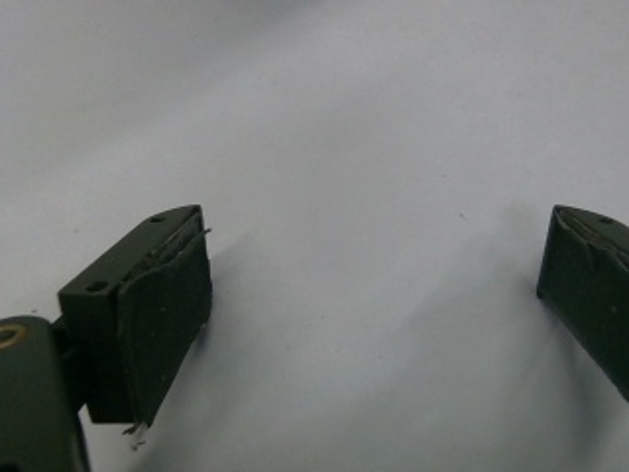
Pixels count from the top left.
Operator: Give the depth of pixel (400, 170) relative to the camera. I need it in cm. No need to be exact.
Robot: I'd say 12 centimeters.
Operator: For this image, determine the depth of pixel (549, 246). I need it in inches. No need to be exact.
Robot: Roughly 3 inches.
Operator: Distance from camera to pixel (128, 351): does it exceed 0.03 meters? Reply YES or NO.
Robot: YES.
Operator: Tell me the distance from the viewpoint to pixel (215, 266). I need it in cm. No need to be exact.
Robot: 11 centimeters.
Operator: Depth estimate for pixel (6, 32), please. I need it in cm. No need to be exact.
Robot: Roughly 15 centimeters from the viewpoint.
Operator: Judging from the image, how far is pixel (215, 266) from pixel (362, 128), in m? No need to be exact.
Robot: Around 0.06 meters.
